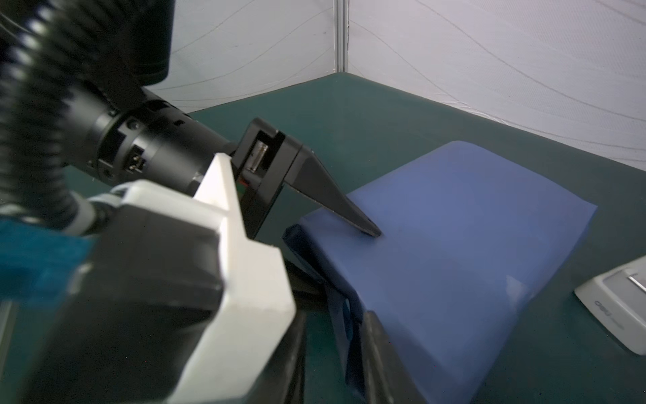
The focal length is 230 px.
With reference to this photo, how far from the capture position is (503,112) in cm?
47.2

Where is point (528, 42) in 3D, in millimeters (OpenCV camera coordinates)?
(349, -253, 403)

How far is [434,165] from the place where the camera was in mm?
222

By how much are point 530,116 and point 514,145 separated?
9.4cm

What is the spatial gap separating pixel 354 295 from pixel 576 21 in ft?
1.726

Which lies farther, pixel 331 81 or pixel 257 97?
pixel 331 81

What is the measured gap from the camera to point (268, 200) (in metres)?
0.125

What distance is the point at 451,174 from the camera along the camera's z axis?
0.211m

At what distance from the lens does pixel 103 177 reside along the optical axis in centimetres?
12.3

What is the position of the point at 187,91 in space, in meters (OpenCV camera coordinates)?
(-0.345, -0.229, 0.536)

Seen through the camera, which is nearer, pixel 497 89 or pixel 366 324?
pixel 366 324

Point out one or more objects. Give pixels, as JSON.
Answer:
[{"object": "white tape dispenser", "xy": [615, 307]}]

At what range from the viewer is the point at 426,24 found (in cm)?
52.5

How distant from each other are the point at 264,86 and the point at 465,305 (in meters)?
0.683

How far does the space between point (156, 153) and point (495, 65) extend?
0.580 meters

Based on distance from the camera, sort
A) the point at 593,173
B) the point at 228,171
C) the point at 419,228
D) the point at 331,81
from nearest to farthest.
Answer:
the point at 228,171 < the point at 419,228 < the point at 593,173 < the point at 331,81

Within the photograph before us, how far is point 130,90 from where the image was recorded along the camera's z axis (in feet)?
0.384

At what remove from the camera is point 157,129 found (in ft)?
0.402
